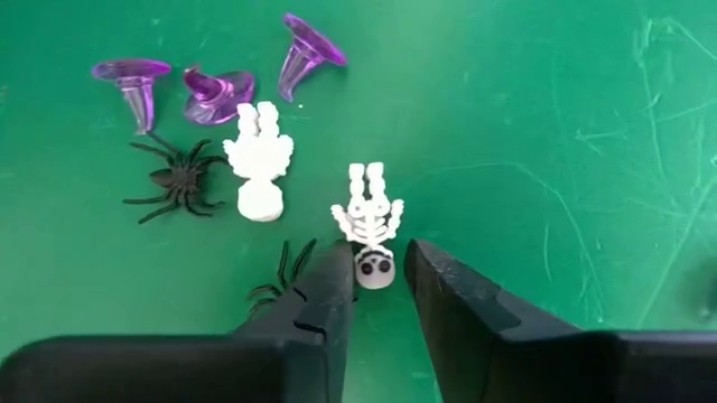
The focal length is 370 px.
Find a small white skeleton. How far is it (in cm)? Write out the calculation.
Position in the image: (364, 225)
Endpoints: (367, 166), (367, 288)
Apparent size = 288 - 166 = 122 px
True size ≈ 3.6 cm
Distance from the camera = focal length × true size / apparent size = 370 × 3.6 / 122 = 10.9 cm
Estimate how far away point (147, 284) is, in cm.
11.3
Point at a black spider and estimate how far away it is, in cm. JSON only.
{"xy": [177, 178], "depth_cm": 11.4}
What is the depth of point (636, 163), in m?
0.106
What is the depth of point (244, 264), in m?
0.111
